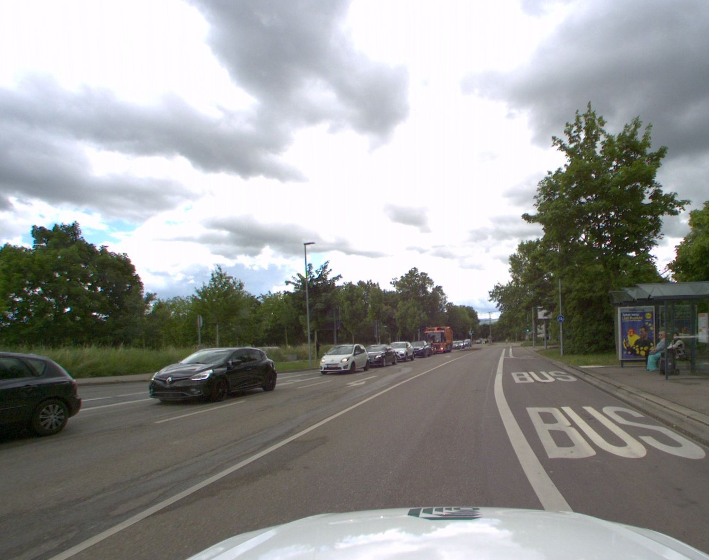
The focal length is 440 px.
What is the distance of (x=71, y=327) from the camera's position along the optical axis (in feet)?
107

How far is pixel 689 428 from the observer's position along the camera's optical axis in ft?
19.0

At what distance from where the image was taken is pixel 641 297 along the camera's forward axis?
39.7 ft

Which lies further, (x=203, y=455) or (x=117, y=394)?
(x=117, y=394)

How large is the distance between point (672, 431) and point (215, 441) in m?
6.98

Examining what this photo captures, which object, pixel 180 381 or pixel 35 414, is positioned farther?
pixel 180 381

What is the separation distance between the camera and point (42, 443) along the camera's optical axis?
7.34 metres

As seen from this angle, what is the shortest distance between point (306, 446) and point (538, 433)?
3.49 m

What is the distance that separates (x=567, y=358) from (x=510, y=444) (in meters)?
17.9

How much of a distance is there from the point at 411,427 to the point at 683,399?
17.8 ft

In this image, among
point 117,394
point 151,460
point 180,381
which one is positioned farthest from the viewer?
point 117,394

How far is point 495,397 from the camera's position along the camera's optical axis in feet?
33.3

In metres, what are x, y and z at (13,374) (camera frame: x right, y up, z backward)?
(-5.52, -1.63, -8.41)

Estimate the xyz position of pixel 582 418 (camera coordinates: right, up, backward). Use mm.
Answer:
(4093, -2412, -7022)

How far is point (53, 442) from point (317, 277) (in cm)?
2464

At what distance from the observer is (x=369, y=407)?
9.46 m

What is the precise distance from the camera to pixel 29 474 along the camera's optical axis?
5606 millimetres

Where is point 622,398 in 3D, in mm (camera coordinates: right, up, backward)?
(6276, -2669, -9053)

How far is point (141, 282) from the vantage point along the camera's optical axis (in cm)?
3477

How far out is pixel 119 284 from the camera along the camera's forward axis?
32.4 metres

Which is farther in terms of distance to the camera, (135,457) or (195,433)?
(195,433)

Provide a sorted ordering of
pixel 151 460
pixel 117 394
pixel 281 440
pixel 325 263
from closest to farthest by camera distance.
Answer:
pixel 151 460 < pixel 281 440 < pixel 117 394 < pixel 325 263

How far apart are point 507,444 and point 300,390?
8841 mm
